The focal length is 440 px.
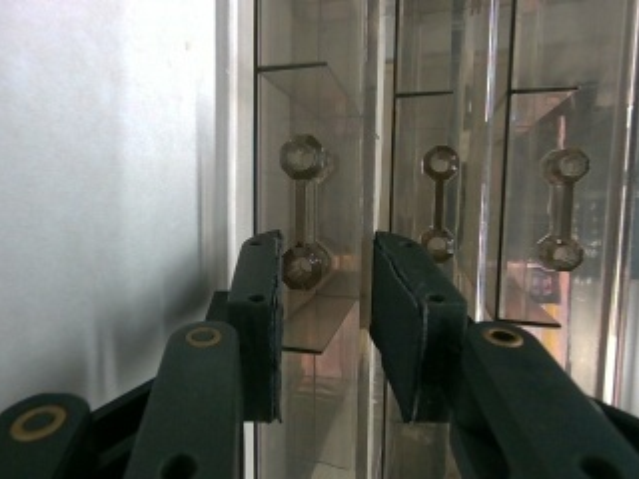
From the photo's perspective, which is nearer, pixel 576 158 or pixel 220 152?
pixel 220 152

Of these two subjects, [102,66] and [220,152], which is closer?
[102,66]

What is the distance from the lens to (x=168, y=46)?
3.30 inches

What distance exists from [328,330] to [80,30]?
0.240 ft

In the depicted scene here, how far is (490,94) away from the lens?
5.35 inches

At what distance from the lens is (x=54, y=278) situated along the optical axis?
0.196 ft

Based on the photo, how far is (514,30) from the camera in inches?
5.25

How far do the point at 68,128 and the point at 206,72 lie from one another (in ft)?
0.143

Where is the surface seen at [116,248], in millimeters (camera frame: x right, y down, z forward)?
(-35, 2, 72)

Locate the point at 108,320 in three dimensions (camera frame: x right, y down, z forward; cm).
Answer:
(-3.5, 1.4, 7.1)

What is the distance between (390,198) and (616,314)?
65 millimetres

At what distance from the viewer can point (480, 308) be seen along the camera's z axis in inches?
5.14

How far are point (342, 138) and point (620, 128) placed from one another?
8.6 centimetres

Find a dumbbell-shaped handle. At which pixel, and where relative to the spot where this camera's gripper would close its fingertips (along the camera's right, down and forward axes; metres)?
[306,212], offset (-0.004, -0.012, -0.016)

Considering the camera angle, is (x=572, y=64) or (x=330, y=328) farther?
(x=572, y=64)

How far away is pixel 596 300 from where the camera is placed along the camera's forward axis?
11.5cm

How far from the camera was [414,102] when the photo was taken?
0.460 feet

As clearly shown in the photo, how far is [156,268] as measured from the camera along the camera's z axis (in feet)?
0.272
